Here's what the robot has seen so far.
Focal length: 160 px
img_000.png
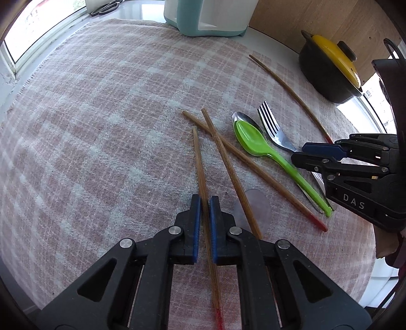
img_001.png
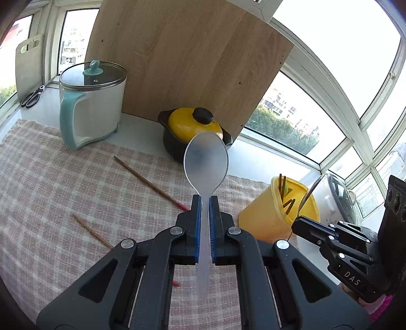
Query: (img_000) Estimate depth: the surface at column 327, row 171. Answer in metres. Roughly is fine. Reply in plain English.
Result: The surface at column 327, row 171 is at a depth of 0.10m.
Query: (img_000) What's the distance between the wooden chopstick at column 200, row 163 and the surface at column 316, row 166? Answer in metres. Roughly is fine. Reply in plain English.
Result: The 3D distance between the wooden chopstick at column 200, row 163 and the surface at column 316, row 166 comes to 0.11m.
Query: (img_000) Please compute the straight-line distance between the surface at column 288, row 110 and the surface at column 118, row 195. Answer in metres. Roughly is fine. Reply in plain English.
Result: The distance from the surface at column 288, row 110 to the surface at column 118, row 195 is 0.22m.
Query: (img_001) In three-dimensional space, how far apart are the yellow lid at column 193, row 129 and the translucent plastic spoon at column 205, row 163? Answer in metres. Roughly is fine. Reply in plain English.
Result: A string stretched from the yellow lid at column 193, row 129 to the translucent plastic spoon at column 205, row 163 would measure 0.23m.
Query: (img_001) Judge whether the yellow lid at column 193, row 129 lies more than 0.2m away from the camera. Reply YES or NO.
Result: YES
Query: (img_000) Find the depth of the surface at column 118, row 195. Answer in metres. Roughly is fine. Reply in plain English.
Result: The surface at column 118, row 195 appears at a camera distance of 0.12m.
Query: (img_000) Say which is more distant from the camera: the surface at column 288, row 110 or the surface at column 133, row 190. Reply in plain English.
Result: Between the surface at column 288, row 110 and the surface at column 133, row 190, the greater distance from the camera belongs to the surface at column 288, row 110.
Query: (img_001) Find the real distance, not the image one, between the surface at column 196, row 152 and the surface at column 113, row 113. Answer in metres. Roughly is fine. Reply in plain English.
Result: The surface at column 196, row 152 and the surface at column 113, row 113 are 0.29m apart.
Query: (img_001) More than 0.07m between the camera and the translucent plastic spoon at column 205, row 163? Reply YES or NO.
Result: YES
